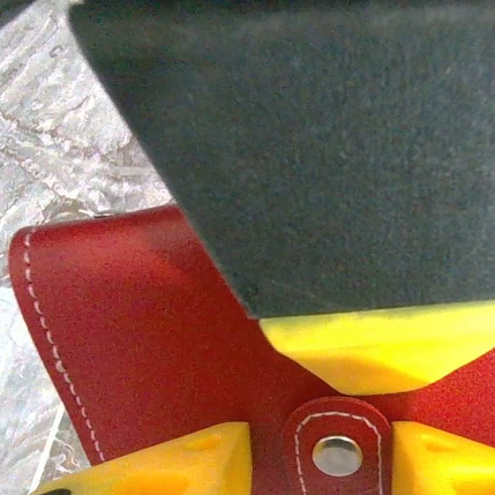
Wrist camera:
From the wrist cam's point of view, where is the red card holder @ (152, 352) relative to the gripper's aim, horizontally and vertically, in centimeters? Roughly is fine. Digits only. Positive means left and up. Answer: (+3, +2)
